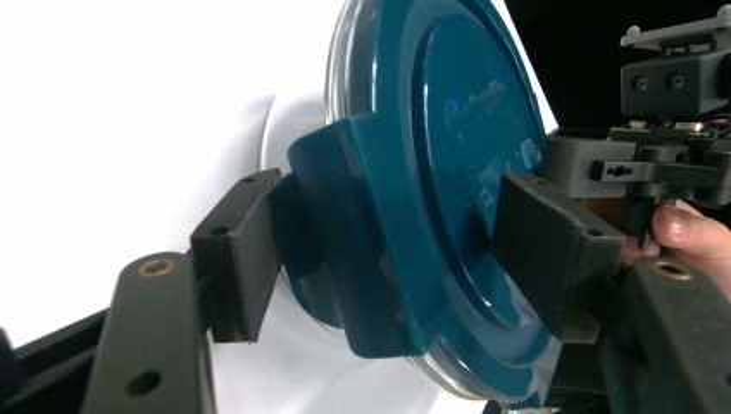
Locate the lid with one point. It may not be in the frame, in which case answer 'absent'. -> (431, 173)
